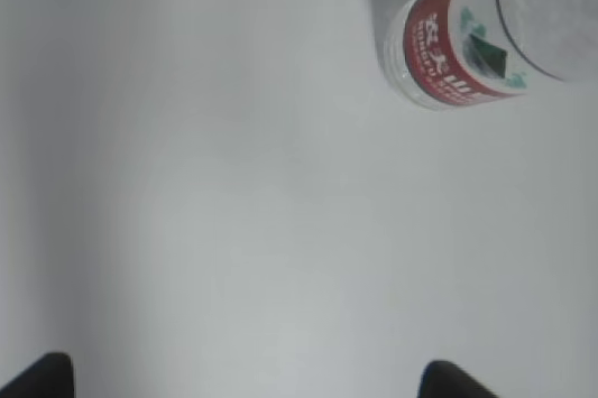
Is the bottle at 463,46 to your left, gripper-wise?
no

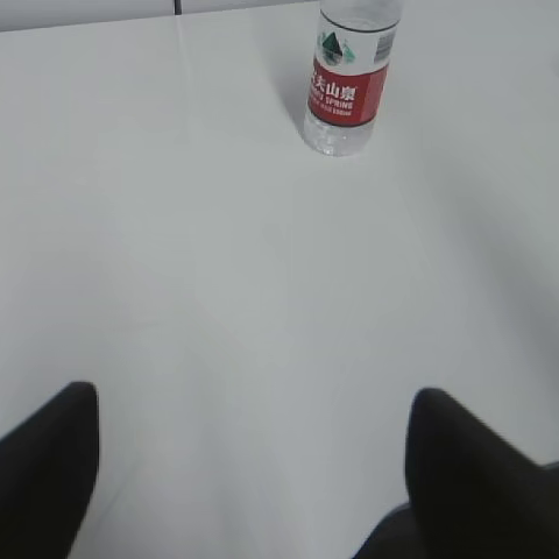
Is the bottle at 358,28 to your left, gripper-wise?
no

